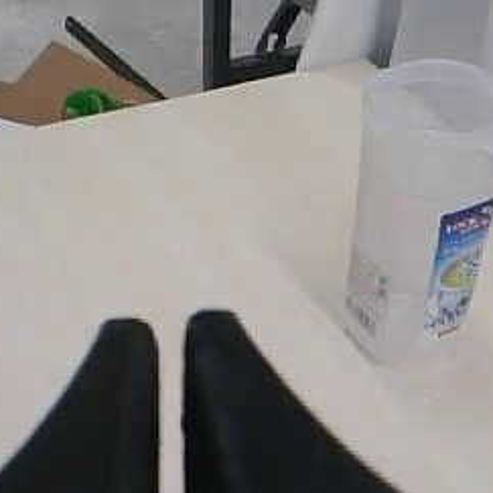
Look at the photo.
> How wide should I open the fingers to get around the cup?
7.2 cm
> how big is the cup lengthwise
17.0 cm
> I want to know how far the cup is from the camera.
57.3 cm
